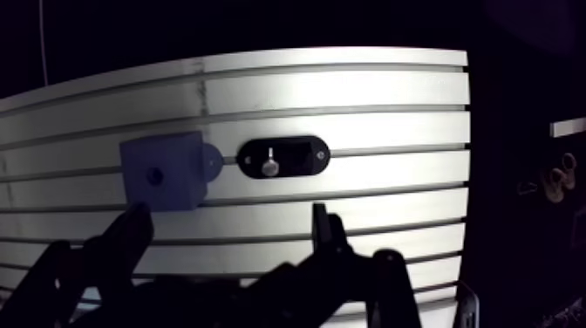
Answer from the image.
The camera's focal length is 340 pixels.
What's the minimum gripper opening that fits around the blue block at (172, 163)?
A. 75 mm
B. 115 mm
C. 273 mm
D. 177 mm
A. 75 mm
